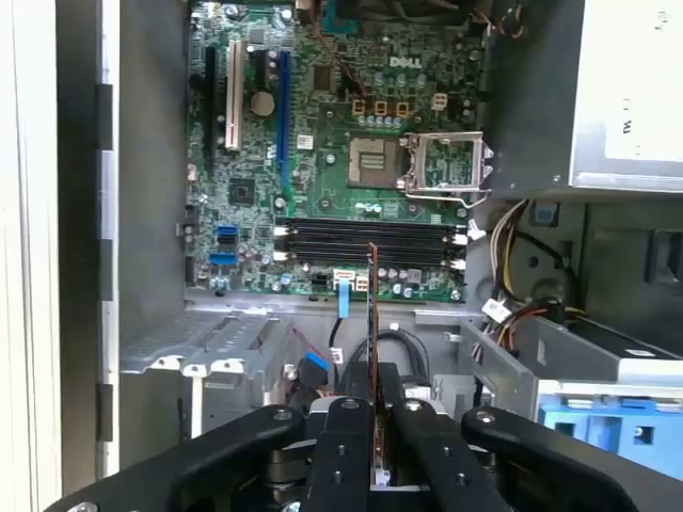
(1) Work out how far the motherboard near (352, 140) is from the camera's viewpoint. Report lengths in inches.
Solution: 14.0 in
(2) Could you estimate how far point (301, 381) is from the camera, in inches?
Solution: 12.6 in
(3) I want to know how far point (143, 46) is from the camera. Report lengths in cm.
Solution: 27.9 cm
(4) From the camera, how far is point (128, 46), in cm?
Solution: 25.7 cm
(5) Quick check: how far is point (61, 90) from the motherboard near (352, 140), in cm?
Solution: 21.2 cm
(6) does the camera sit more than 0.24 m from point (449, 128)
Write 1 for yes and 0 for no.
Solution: 1
